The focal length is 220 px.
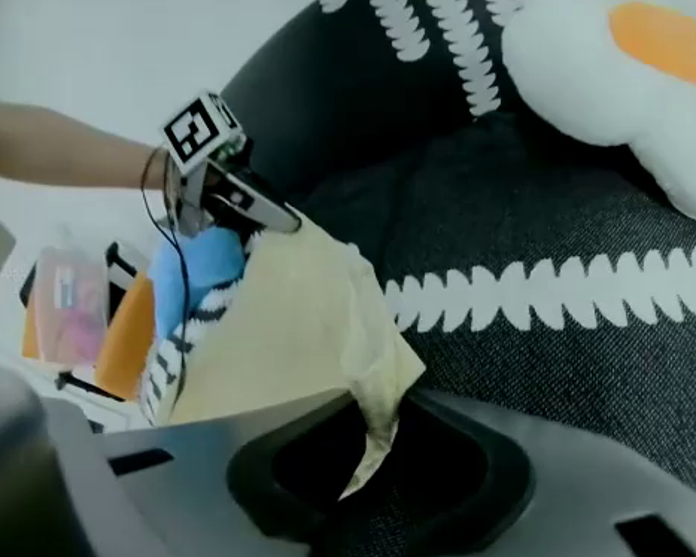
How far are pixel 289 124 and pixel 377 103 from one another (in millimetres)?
168

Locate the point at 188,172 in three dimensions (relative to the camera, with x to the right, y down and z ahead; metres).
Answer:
(-0.166, -0.106, 0.200)

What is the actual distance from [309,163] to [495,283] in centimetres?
39.5

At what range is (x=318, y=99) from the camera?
0.314 metres

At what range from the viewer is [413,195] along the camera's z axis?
242 millimetres

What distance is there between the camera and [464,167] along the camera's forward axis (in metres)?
0.214

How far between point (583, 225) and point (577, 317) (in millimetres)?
69

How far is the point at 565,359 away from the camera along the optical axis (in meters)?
0.078

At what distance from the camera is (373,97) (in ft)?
0.929

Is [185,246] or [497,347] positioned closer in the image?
[497,347]

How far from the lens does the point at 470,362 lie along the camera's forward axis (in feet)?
0.369

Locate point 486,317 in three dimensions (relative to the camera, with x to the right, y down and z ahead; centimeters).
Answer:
(8.3, 2.4, 11.9)

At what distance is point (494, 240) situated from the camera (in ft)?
0.469

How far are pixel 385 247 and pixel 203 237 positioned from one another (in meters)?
0.350

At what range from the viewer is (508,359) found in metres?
0.099

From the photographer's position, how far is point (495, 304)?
0.391ft

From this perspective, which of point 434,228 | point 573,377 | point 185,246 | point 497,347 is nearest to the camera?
point 573,377

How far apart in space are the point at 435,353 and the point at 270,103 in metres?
0.469

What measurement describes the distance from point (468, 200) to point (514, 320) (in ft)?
0.413

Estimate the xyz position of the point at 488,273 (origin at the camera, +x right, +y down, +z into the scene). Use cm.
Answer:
(9.3, -0.3, 13.3)

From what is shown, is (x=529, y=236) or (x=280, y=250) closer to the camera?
(x=529, y=236)

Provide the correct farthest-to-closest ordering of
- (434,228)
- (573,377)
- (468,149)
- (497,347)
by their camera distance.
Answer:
(468,149) > (434,228) > (497,347) > (573,377)
